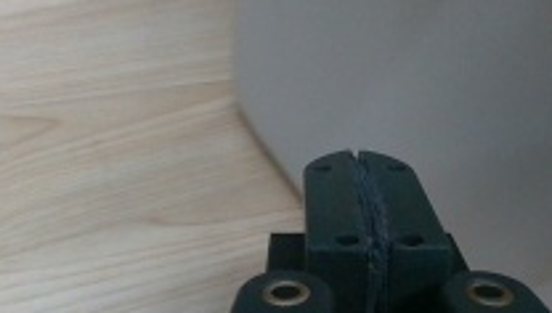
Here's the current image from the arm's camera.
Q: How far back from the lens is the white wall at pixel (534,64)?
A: 9 centimeters.
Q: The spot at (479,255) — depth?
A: 9 centimeters.
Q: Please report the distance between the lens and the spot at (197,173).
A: 18 centimeters.
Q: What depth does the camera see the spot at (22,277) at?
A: 15 centimeters.
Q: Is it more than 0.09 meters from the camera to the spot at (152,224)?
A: Yes.
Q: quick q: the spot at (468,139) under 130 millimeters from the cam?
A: Yes.
